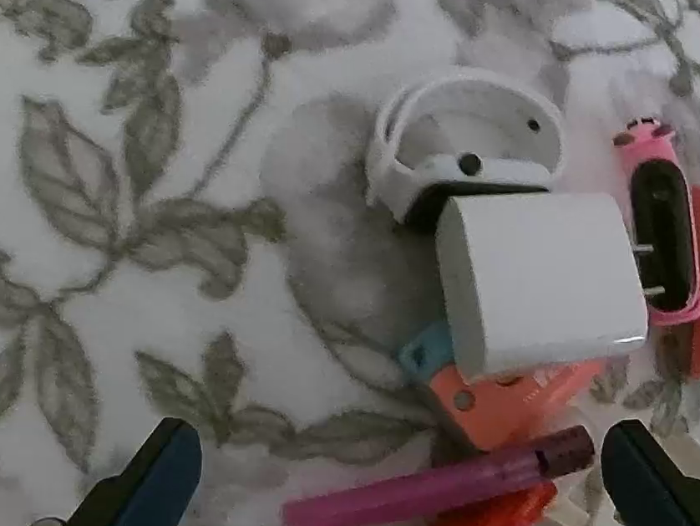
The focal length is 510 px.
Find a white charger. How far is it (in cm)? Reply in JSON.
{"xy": [541, 283], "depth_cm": 10.8}
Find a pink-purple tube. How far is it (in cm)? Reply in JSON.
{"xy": [425, 494], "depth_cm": 11.6}
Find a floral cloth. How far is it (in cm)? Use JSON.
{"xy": [77, 18], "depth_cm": 12.9}
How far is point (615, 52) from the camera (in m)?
0.176
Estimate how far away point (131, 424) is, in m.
0.123
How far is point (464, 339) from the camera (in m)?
0.115
